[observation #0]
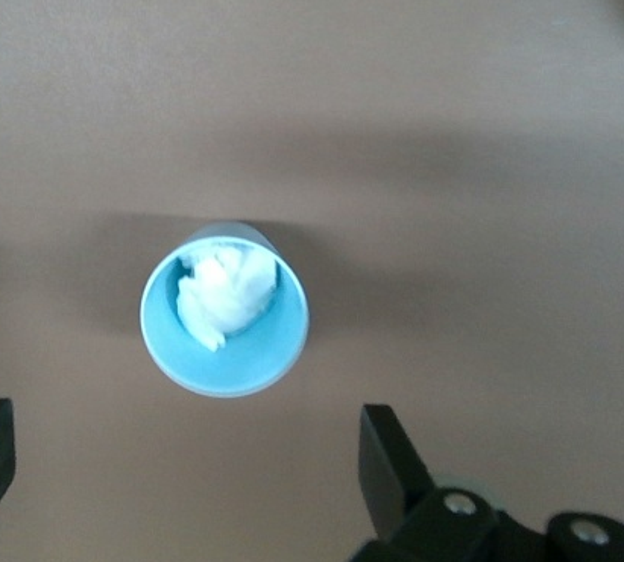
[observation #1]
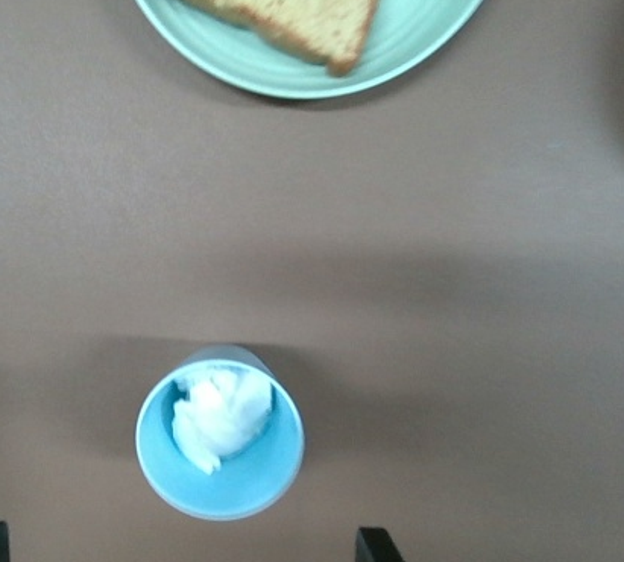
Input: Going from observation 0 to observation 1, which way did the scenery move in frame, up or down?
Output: Down
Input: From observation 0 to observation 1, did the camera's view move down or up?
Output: Up
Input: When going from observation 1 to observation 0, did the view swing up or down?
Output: Down
